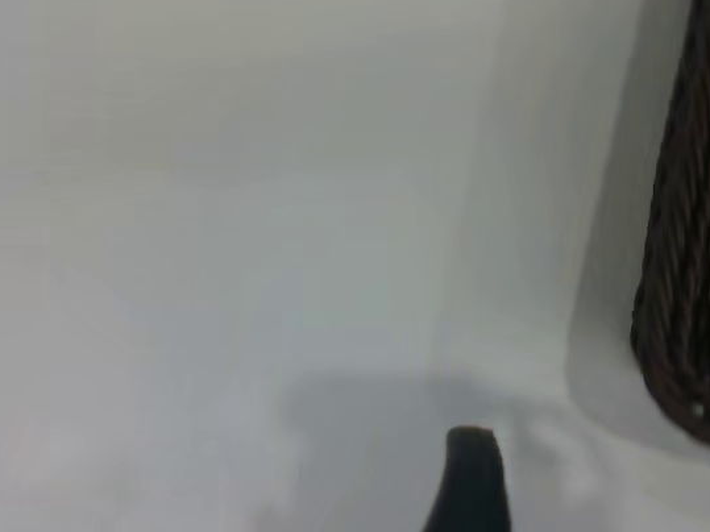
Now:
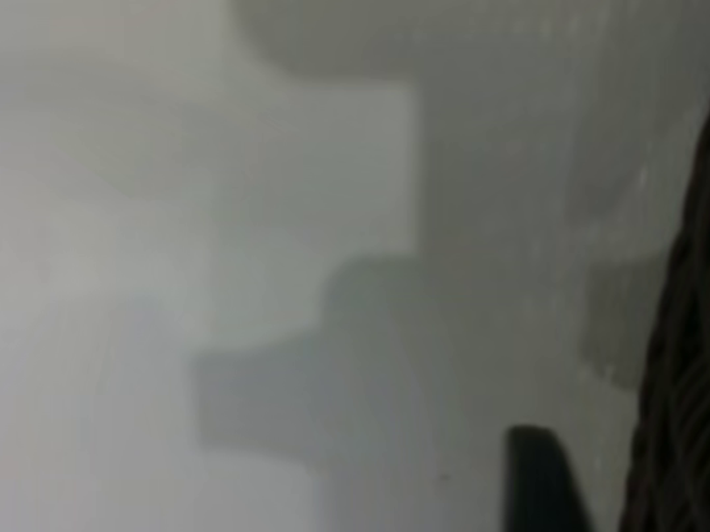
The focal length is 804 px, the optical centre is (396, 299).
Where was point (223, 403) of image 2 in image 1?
[497, 155]
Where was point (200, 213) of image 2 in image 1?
[501, 80]
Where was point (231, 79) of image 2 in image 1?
[520, 34]
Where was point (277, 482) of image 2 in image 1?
[514, 191]
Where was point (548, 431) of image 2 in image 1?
on the gripper
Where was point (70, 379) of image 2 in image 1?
[438, 139]
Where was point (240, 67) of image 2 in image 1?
[524, 31]
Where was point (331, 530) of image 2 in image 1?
[534, 215]
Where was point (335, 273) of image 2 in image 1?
[549, 106]
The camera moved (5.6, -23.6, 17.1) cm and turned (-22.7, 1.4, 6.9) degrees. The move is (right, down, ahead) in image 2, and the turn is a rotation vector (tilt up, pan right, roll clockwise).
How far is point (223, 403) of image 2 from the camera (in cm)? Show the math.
In image 1: (497, 155)
Lens distortion: small
With the camera's turn undone = (497, 155) rotated by (22.7, -1.4, -6.9) degrees = (450, -231)
Parallax in y = -231 − 403 = -634 px
Pixels from centre = -231 − 299 = -530 px
Depth = (focal length × move down − pixels from centre × move ahead) / parallax = (804 × (-23.6) − (-530) × 17.1) / (-634) = (-18974.4 − (-9063)) / (-634) = -9911.4 / (-634) = 15.6 cm
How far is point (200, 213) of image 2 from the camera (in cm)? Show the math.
In image 1: (501, 80)
Lens distortion: small
With the camera's turn undone = (501, 80) rotated by (22.7, -1.4, -6.9) degrees = (447, -339)
Parallax in y = -339 − 213 = -552 px
Pixels from centre = -339 − 299 = -638 px
Depth = (focal length × move down − pixels from centre × move ahead) / parallax = (804 × (-23.6) − (-638) × 17.1) / (-552) = (-18974.4 − (-10909.8)) / (-552) = -8064.6 / (-552) = 14.6 cm
